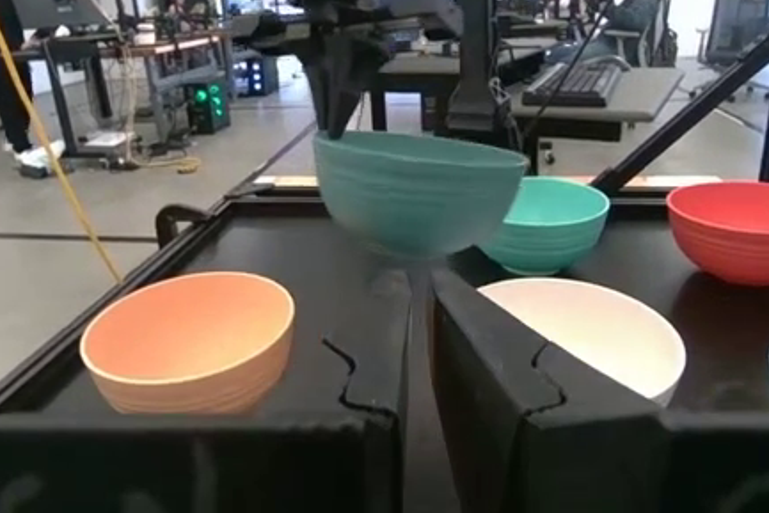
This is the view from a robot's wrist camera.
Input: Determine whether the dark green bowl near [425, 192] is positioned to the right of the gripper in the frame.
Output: Yes.
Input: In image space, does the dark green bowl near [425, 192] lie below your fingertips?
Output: No.
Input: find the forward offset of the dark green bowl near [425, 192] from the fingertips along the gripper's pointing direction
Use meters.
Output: Approximately 0.222 meters.
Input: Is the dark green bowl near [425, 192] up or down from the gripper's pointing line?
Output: Down.
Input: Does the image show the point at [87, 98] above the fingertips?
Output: Yes.
